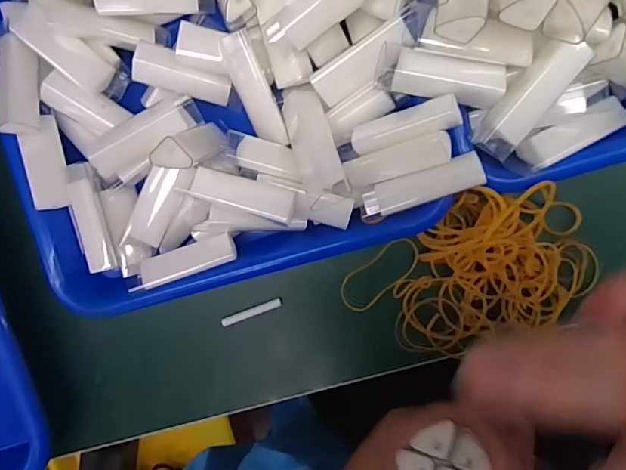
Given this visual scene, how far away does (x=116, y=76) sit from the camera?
27.2 centimetres

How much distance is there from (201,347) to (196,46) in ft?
0.810

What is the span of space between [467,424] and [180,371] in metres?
0.250

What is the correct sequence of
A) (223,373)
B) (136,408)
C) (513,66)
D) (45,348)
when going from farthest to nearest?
1. (223,373)
2. (136,408)
3. (45,348)
4. (513,66)

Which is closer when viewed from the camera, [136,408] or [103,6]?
[103,6]

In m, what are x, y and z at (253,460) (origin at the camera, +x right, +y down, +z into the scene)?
(-0.037, 0.138, 0.282)

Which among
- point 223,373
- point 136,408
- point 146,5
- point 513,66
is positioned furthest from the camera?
point 223,373

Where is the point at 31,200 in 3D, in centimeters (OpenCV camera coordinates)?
(-16.8, -2.1, 27.2)

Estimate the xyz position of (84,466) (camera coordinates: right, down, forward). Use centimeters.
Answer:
(-26.8, 27.2, 53.8)

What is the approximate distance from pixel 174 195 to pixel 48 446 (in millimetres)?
184

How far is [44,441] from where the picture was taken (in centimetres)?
29.0

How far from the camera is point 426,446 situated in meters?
0.205

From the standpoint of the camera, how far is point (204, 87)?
10.56 inches

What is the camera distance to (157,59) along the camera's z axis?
25.6 centimetres

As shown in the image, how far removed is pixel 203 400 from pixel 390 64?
0.306 metres

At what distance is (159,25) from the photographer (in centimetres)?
28.1

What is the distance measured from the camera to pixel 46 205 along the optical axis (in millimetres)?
274

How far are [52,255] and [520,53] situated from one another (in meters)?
0.285

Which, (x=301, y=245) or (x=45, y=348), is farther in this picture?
(x=45, y=348)

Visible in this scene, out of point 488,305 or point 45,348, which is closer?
point 488,305

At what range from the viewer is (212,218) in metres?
0.263

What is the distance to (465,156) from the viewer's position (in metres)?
0.246

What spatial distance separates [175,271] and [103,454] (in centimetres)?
39.7
